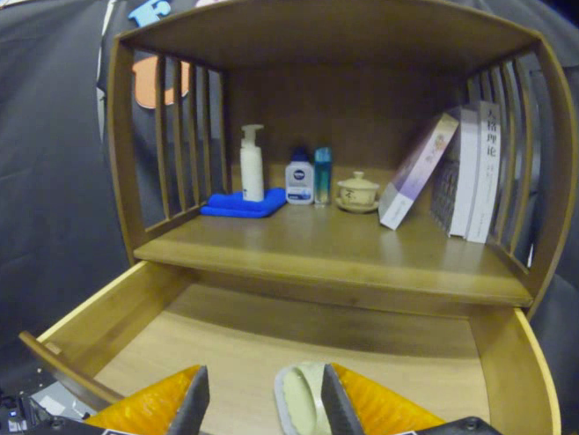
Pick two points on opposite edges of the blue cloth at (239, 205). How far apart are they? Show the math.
True span ≈ 16.7 cm
Edges: (200, 209), (285, 201)
Span in the image = √((285 − 200)² + (209 − 201)²) = 85 px
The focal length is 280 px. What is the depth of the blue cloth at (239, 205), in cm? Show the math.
Distance from the camera = focal length × true span ÷ span in the image = 280 × 16.7 ÷ 85 = 55.0 cm
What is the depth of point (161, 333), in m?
0.370
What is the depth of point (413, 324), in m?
0.363
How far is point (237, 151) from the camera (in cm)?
60.6
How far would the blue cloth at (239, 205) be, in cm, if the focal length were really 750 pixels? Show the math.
Distance from the camera = focal length × true span ÷ span in the image = 750 × 16.7 ÷ 85 = 147.4 cm
